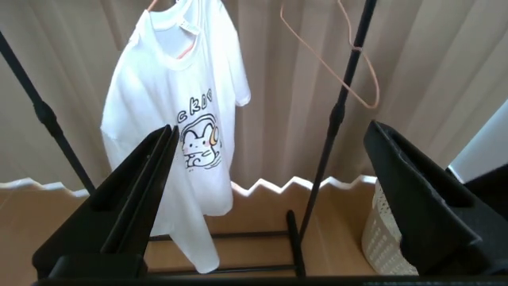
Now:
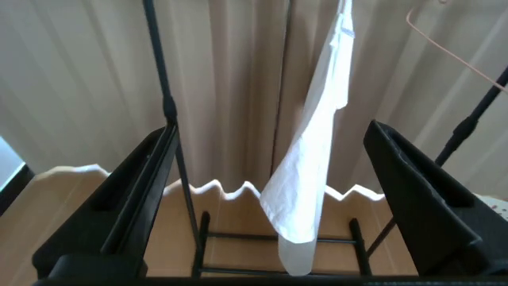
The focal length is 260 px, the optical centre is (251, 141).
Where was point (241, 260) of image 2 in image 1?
[176, 261]
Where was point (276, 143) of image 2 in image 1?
hidden
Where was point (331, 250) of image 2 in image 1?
[266, 243]
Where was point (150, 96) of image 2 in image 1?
[62, 103]
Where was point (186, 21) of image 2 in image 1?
[79, 24]
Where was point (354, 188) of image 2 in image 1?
[293, 180]
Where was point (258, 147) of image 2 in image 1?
hidden
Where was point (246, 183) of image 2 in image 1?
hidden
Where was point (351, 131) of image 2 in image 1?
[274, 125]
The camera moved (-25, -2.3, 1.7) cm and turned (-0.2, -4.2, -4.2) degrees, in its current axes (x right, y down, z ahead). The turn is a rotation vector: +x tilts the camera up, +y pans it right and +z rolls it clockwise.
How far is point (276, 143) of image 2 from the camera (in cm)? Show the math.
Same point in image 1: hidden, so can't triangulate
Depth by eye: about 117.6 cm
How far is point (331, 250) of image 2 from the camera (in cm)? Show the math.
Same point in image 1: (266, 243)
Lens distortion: small
Without the rotation = (266, 243) rotated by (0.2, 4.2, 4.2) degrees = (278, 244)
Shift in x = 278 - 331 = -53 px
Pixels from centre = 278 - 251 = 27 px
Depth = (focal length * move right - pixels from centre * move ahead) / shift = (260 * (-25) - 27 * 1.7) / (-53) = (-6500 - 45.9) / (-53) = -6545.9 / (-53) = 123.5 cm
